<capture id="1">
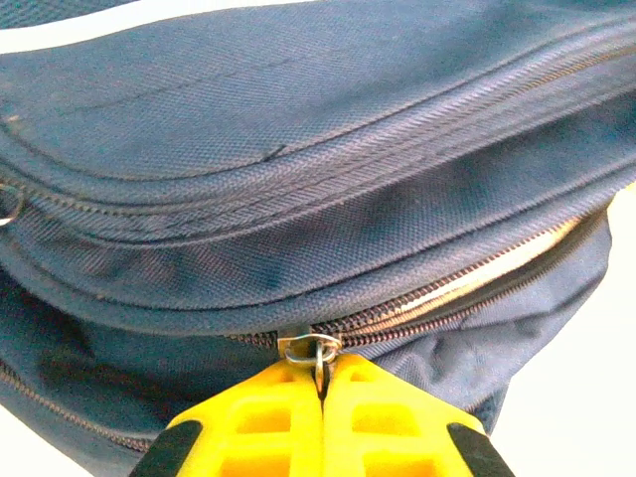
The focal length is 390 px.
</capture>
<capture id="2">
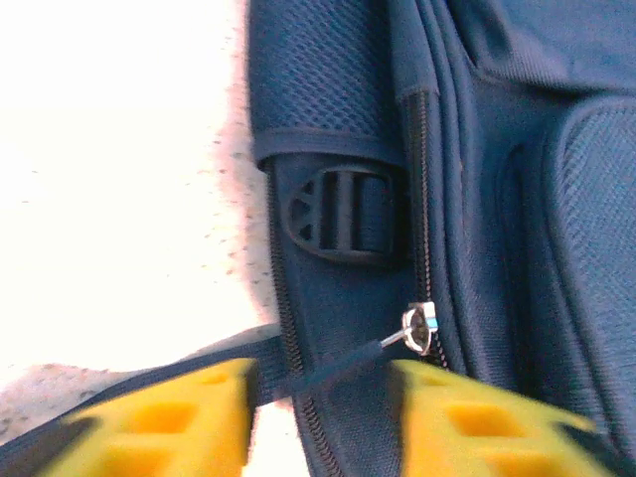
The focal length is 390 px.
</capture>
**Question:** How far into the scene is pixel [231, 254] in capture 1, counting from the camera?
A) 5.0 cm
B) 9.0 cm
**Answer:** B)

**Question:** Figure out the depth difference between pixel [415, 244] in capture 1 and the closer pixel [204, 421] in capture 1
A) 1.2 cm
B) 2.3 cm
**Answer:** B)

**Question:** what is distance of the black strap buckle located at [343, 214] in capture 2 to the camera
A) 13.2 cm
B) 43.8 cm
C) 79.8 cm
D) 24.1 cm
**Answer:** A)

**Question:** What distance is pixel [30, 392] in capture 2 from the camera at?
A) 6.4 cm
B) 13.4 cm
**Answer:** B)

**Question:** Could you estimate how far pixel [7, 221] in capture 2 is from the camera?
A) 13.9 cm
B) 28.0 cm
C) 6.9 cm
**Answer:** A)

